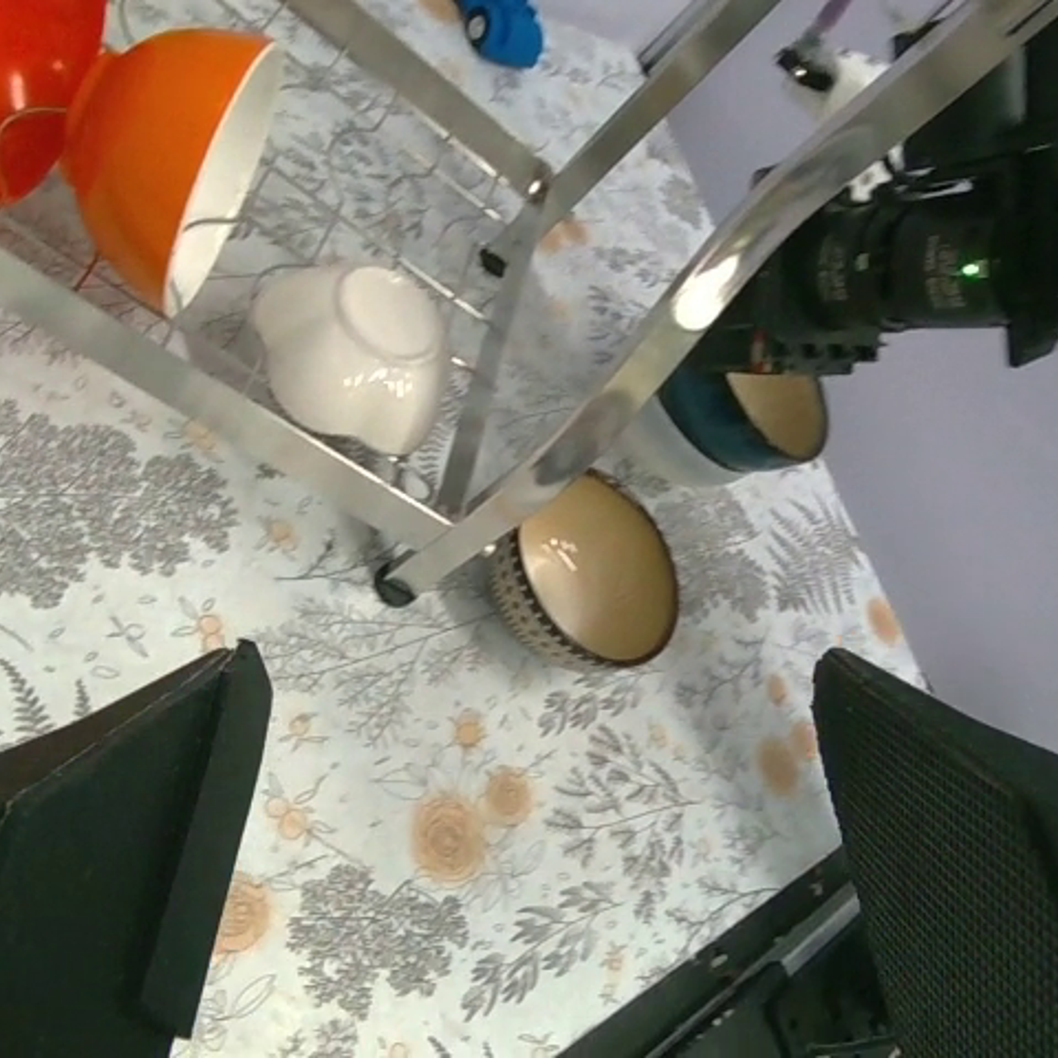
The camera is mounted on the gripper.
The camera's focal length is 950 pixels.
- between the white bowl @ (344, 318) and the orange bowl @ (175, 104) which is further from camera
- The more distant is the white bowl.
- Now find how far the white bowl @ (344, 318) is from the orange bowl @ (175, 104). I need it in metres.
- Close to 0.10 metres.
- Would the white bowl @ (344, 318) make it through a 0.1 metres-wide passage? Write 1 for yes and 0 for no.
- 1
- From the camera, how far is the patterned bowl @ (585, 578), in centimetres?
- Looks like 52 centimetres.
